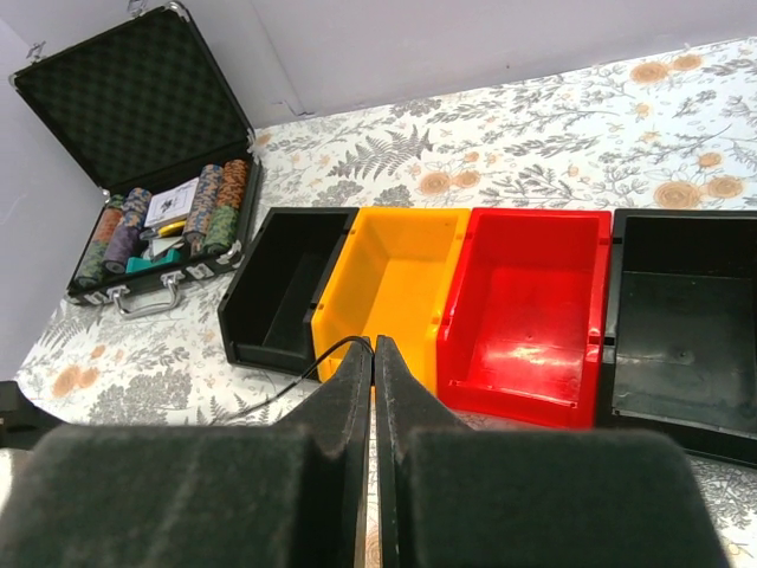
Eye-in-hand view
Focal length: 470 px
How wide is the red bin at pixel (518, 342), so I know how far to open the claw? Use a full sentence. In reality, the red bin at pixel (518, 342) is 11.9 cm wide.
Okay, and how long is the red bin at pixel (518, 342)? Use a full sentence. The physical length of the red bin at pixel (518, 342) comes to roughly 18.0 cm.
Which is farther away in this picture, the floral-printed table cover or the red bin at pixel (518, 342)? Use a full sentence. In terms of distance to the camera, between the floral-printed table cover and the red bin at pixel (518, 342) the larger belongs to the floral-printed table cover.
